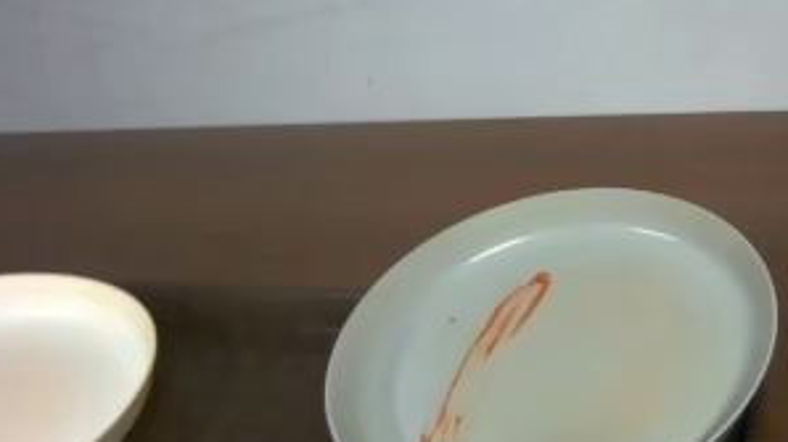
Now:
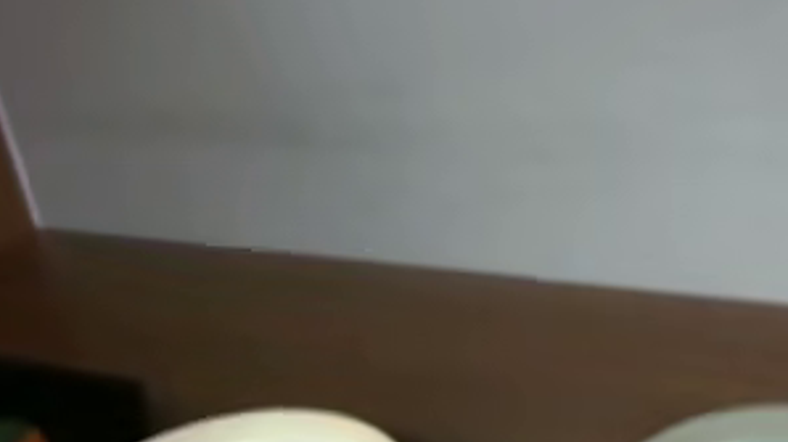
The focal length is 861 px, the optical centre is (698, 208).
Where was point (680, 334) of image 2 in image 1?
[465, 154]
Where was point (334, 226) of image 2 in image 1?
[42, 93]
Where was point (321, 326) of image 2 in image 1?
[35, 201]
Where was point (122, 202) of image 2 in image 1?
out of view
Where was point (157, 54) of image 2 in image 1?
out of view
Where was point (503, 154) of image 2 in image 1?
out of view
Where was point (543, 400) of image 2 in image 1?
[311, 236]
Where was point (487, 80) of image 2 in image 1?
out of view
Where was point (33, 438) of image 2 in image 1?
out of view
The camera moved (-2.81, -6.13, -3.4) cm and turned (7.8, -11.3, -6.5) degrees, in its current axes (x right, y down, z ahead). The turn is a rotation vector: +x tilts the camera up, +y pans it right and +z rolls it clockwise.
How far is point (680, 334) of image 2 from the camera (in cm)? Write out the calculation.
Same point in image 1: (465, 154)
Lens distortion: small
Corrected for the turn = (465, 154) rotated by (-7.8, 11.3, 6.5) degrees = (641, 256)
Disparity in y = 256 - 334 = -78 px
Pixels from centre = 256 - 208 = 48 px
Depth = (focal length · move down - pixels from centre · move ahead) / disparity = (861 · (-6.13) - 48 · (-3.4)) / (-78) = (-5277.93 - (-163.2)) / (-78) = -5114.73 / (-78) = 65.6 cm
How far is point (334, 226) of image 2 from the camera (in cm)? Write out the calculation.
Same point in image 1: (42, 93)
Lens distortion: too large to triangulate
Estimated depth ≈ 81.9 cm
